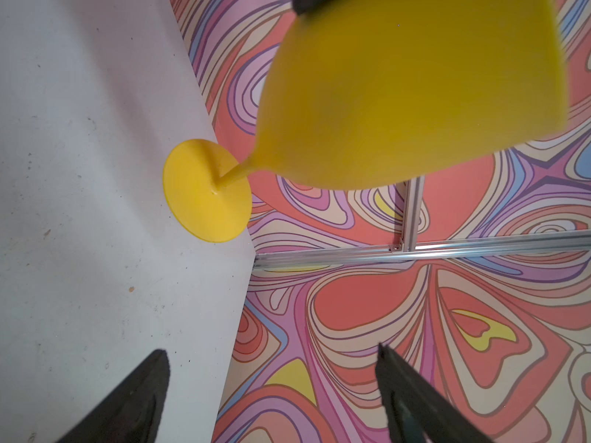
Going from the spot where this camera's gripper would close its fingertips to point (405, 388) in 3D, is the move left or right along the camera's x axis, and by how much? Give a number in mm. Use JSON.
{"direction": "right", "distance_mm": 45}

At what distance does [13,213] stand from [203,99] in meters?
0.413

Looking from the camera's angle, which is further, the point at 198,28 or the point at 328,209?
the point at 328,209

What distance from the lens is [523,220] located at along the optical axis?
0.706 meters

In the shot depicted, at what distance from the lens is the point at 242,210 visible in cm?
19.4

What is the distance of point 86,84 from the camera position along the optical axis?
248mm

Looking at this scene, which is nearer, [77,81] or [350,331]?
[77,81]

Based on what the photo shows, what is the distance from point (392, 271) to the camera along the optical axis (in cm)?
73.0

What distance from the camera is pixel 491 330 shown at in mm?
569

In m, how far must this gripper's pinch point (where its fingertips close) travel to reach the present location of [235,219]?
0.112

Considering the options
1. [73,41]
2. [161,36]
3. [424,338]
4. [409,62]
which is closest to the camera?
[409,62]

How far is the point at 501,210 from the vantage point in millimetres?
695

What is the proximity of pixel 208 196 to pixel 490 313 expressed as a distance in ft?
2.233

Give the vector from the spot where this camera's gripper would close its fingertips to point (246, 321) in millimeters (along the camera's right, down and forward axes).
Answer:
(-128, 208, 582)

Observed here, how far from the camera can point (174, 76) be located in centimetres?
41.5

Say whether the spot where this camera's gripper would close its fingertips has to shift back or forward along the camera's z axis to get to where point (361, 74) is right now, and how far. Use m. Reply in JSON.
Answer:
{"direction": "back", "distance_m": 0.019}

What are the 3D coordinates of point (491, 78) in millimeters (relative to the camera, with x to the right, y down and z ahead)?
(47, -33, 66)

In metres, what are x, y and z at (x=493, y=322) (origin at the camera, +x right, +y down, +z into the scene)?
(0.418, 0.201, 0.581)

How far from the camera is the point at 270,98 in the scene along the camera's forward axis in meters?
0.104

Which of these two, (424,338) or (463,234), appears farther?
(463,234)

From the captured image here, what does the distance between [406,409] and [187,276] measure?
38.4cm

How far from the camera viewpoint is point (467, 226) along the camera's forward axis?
28.49 inches

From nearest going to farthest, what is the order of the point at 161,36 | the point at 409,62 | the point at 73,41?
1. the point at 409,62
2. the point at 73,41
3. the point at 161,36

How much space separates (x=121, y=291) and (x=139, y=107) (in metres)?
0.233

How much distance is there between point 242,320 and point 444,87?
0.703m

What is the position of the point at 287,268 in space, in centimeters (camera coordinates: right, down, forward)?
(-3.0, 14.4, 80.3)
